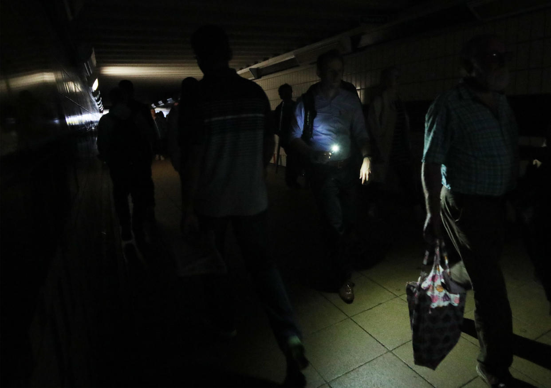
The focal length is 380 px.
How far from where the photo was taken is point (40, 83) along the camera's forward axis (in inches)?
65.3

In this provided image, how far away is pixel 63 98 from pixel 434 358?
300 cm

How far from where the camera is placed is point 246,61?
1059cm

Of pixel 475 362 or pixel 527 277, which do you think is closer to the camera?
pixel 475 362

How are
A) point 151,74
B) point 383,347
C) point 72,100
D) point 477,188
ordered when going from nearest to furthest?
point 477,188
point 383,347
point 72,100
point 151,74

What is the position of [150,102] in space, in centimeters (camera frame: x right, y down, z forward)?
(-921, -673, 2772)

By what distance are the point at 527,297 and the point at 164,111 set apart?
35.1 metres

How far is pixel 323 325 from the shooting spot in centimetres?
273

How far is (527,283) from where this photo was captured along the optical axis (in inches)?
127

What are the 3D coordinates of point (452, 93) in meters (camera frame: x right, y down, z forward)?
(0.92, -0.52, 1.96)

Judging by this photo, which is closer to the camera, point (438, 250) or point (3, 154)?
point (3, 154)

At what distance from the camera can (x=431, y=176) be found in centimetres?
203

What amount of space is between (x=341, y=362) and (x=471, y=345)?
0.86m

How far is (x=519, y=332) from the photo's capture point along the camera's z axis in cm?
252

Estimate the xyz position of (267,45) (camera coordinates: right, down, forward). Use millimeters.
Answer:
(-172, -3299, 8328)

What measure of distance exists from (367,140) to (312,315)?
4.83 feet

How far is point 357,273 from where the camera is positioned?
359cm

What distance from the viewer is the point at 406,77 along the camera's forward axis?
6.05 metres

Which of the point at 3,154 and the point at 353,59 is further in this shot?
the point at 353,59

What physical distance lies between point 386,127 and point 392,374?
11.0ft

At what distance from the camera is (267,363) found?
7.69 ft

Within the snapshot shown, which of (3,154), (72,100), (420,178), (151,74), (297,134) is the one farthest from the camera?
(151,74)

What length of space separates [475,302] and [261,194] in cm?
135
